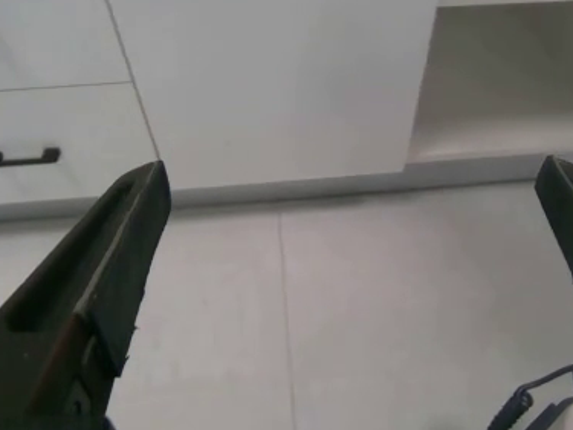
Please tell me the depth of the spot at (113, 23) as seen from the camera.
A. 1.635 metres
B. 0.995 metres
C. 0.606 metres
C. 0.606 metres
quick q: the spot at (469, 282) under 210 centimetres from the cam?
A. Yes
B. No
A. Yes
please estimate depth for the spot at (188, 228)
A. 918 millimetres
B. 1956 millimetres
A. 918 millimetres
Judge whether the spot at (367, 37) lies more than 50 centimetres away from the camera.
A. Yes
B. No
A. Yes
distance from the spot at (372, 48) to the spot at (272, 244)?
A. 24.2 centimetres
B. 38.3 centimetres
B. 38.3 centimetres
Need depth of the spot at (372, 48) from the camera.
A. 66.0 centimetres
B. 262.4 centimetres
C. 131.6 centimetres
A. 66.0 centimetres
